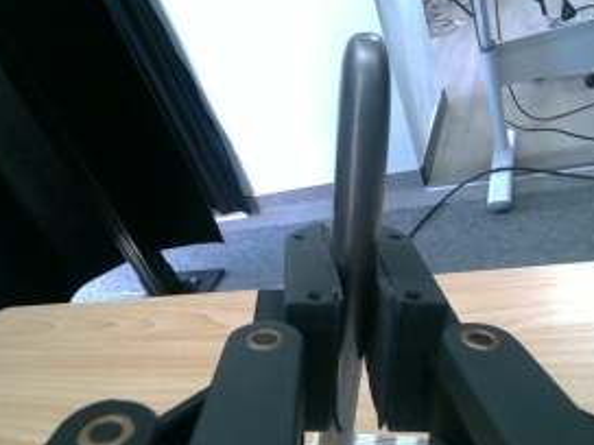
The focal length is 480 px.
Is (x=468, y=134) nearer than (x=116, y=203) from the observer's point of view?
No

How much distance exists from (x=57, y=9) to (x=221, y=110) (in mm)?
746

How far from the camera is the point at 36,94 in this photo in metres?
1.329

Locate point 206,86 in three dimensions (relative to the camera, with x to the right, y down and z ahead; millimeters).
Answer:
(-352, -531, 1870)

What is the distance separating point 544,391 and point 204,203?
55.96 inches

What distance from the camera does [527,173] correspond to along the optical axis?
153.4 centimetres

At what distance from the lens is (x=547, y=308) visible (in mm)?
290

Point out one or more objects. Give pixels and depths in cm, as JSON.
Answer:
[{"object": "knife", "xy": [359, 129], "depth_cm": 8.2}]

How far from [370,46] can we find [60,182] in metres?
1.555

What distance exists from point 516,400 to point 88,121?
1.480 meters

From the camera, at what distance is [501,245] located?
1289 millimetres

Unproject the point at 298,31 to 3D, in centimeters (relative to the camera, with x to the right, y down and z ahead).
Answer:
(0.5, -64.2, 161.4)

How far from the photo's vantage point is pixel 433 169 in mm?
1787

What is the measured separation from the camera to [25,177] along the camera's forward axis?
4.593ft

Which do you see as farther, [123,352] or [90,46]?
[90,46]

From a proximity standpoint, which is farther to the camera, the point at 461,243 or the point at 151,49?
the point at 151,49

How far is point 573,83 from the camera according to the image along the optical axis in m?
1.954

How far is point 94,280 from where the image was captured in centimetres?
168.9
